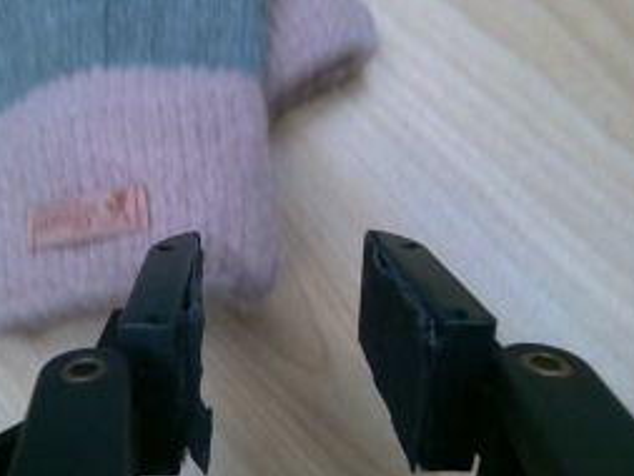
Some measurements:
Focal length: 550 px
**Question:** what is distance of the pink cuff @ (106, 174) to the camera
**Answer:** 12.7 cm

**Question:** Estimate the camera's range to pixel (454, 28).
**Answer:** 16.5 cm

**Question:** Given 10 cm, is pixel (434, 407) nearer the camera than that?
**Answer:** yes

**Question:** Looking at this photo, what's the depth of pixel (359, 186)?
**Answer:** 15.1 cm

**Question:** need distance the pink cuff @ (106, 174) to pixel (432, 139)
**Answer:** 8.8 cm

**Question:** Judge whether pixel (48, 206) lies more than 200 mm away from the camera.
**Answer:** no

